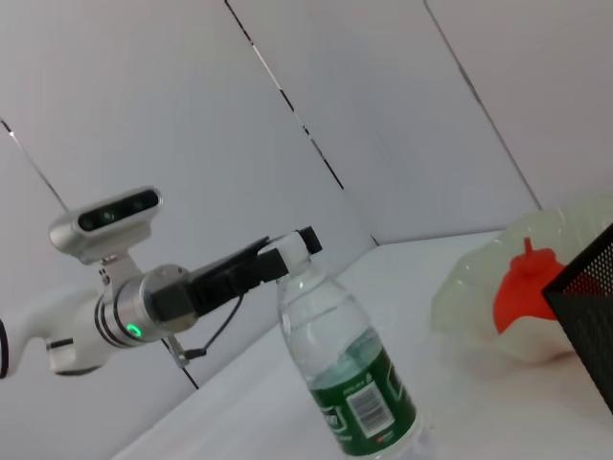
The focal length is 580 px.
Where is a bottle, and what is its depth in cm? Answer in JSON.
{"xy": [332, 342], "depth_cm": 38.4}
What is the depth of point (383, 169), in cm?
90.6
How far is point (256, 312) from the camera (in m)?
0.97
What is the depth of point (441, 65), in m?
0.69
